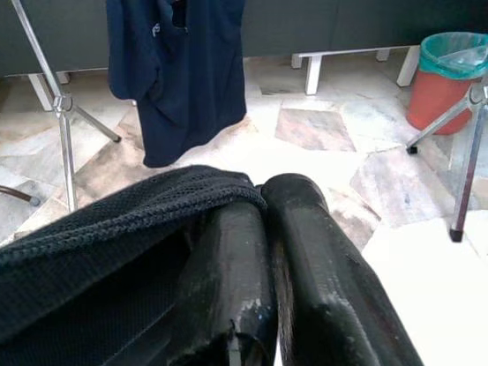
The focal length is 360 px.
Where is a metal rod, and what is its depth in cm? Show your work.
Location: (467, 176)
Opposite edges: (454, 240), (483, 106)
Span in pixels = √((483 − 454)² + (240 − 106)²) = 137 px
Actual span ≈ 34.1 cm
Distance = focal length × actual span / span in pixels = 360 × 34.1 / 137 = 89.6 cm
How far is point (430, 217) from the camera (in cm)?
98.9
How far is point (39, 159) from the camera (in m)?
1.301
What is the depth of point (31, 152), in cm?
133.3
